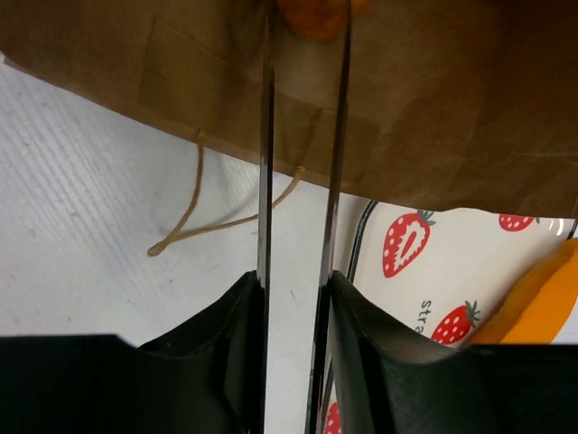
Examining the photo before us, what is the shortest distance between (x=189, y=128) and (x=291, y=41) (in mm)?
79

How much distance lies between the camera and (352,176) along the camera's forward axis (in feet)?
0.801

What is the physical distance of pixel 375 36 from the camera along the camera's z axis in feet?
0.687

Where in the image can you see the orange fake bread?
(311, 13)

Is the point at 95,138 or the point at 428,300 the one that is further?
the point at 428,300

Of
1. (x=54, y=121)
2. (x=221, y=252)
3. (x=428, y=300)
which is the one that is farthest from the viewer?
(x=428, y=300)

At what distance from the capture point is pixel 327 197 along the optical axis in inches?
10.43

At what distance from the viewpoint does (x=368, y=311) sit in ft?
0.320

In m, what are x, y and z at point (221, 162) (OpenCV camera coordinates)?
(-0.048, -0.039, 0.228)

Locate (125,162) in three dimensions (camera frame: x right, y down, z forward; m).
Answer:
(-0.100, -0.035, 0.208)

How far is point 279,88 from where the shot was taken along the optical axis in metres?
0.214

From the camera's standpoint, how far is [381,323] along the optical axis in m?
0.090

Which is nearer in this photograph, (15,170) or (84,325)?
(15,170)

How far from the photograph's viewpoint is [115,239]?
22.1 centimetres

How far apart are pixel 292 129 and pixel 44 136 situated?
139 mm

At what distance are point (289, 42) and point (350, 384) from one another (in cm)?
19.4

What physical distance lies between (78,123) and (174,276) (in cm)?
11.0

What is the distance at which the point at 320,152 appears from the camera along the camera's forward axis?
23.6 cm
